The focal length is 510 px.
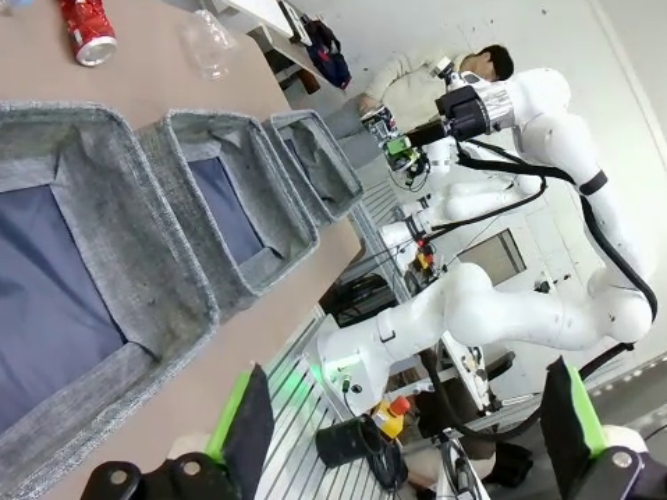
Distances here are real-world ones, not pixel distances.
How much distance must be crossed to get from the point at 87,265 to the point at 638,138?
3.748 m

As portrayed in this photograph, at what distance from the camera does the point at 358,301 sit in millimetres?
2381

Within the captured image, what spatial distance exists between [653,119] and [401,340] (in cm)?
315.1

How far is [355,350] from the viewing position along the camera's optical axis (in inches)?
41.04

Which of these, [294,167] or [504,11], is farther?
[504,11]

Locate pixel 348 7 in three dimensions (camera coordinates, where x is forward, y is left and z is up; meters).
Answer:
(3.460, -0.088, 1.798)

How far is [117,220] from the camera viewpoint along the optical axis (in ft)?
1.439

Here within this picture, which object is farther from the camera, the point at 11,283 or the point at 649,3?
the point at 649,3

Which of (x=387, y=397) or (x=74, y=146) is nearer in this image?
(x=74, y=146)

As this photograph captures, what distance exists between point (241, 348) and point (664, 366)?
4013 millimetres

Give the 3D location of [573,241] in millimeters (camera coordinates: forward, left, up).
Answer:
(3304, -1693, 58)

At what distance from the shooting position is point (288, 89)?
3.731m

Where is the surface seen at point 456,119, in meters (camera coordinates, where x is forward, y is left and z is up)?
(0.818, -0.205, 0.222)

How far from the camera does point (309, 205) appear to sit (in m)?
0.847

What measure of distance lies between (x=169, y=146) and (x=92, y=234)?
117mm

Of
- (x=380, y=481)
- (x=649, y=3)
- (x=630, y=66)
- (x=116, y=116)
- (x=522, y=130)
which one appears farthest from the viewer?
(x=630, y=66)

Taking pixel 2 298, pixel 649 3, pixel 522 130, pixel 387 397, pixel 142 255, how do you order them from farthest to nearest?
pixel 649 3
pixel 387 397
pixel 522 130
pixel 142 255
pixel 2 298

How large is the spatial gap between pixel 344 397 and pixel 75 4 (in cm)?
86.1

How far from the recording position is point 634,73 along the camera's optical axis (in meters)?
2.985

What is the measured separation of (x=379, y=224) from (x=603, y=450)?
2.125m

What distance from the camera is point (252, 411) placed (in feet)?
0.435

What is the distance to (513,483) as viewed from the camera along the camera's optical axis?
3369 millimetres

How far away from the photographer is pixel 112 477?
9.9 cm
